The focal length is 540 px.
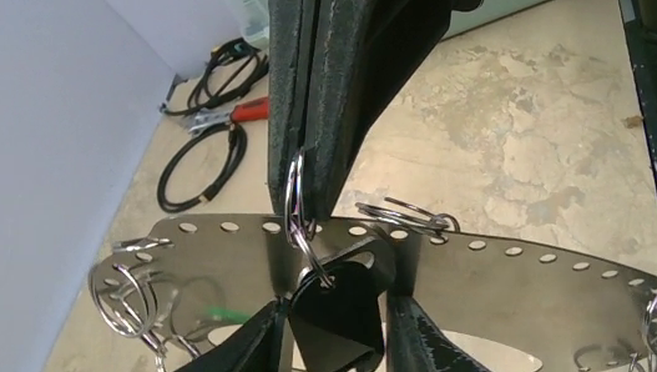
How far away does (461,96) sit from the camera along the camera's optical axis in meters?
0.560

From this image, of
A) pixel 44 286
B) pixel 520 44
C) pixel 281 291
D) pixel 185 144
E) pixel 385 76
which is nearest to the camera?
pixel 385 76

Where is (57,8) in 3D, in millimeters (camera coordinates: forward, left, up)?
(860, 408, 268)

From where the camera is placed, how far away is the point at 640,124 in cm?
42.2

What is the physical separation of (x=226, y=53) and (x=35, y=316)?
495mm

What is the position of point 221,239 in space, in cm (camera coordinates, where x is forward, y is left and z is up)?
(14.5, 2.8, -1.4)

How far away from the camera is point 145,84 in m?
0.970

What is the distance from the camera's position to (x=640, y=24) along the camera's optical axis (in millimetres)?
459

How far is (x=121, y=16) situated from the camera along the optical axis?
0.956 m

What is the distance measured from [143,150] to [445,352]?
910 mm

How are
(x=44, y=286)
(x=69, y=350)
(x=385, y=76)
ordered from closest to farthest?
(x=385, y=76), (x=69, y=350), (x=44, y=286)

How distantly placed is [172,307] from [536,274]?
0.105 meters

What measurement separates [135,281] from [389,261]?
0.070 m

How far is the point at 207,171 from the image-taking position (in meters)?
0.748

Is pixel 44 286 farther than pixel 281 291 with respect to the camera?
Yes

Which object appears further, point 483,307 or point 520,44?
point 520,44

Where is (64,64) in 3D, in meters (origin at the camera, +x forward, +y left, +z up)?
(0.846, 0.394, 0.181)

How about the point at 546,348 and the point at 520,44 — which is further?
the point at 520,44

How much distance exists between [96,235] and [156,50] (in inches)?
14.44

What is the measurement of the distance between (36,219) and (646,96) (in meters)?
0.749

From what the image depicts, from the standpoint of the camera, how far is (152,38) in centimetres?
98.6

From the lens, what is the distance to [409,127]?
576 millimetres

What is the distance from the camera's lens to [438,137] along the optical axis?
543 mm
